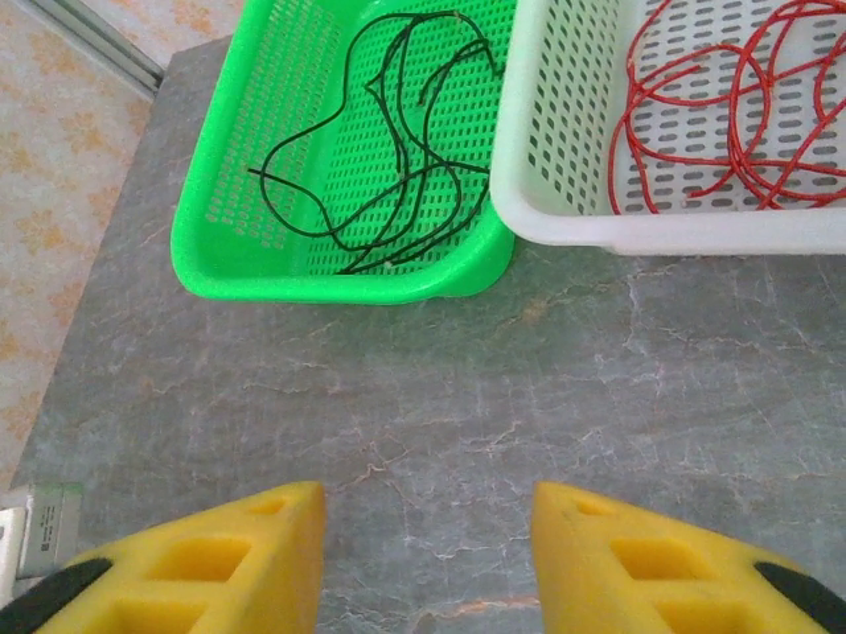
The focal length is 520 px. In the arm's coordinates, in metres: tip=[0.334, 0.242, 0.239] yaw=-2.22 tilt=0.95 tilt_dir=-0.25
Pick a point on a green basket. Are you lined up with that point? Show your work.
Green basket: pixel (280, 82)
Spot straight below the gripper: (627, 517)
Gap right in the picture ≈ -0.222 m
Gap up in the picture ≈ 0.349 m
Picture right, in the arm's axes = (cos(yaw), sin(yaw)) = (cos(-2.22), sin(-2.22)) = (-0.605, -0.797)
Picture up, in the arm's axes = (-sin(yaw), cos(yaw)) = (0.797, -0.605)
Move = gap right * picture right + gap up * picture up = -0.222 * (-0.605, -0.797) + 0.349 * (0.797, -0.605) = (0.412, -0.034) m
New position = tip + move = (0.334, 0.242) + (0.412, -0.034) = (0.746, 0.208) m
Distance to move = sqrt(0.412^2 + (-0.034)^2) = 0.413 m
Lined up (within 0.02 m)? 0.413 >= 0.02, so no
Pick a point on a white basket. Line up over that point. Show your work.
White basket: pixel (562, 108)
Spot straight below the gripper: (627, 517)
Gap right in the picture ≈ 0.008 m, after correcting for the viewing angle (in raw pixels, the point is left of the landing spot)
Gap up in the picture ≈ 0.213 m
Picture right, in the arm's axes = (cos(yaw), sin(yaw)) = (cos(-2.22), sin(-2.22)) = (-0.605, -0.797)
Picture up, in the arm's axes = (-sin(yaw), cos(yaw)) = (0.797, -0.605)
Move = gap right * picture right + gap up * picture up = 0.008 * (-0.605, -0.797) + 0.213 * (0.797, -0.605) = (0.165, -0.135) m
New position = tip + move = (0.334, 0.242) + (0.165, -0.135) = (0.499, 0.107) m
Distance to move = sqrt(0.165^2 + (-0.135)^2) = 0.213 m
Lined up to begin with (within 0.02 m)? 0.213 >= 0.02, so no
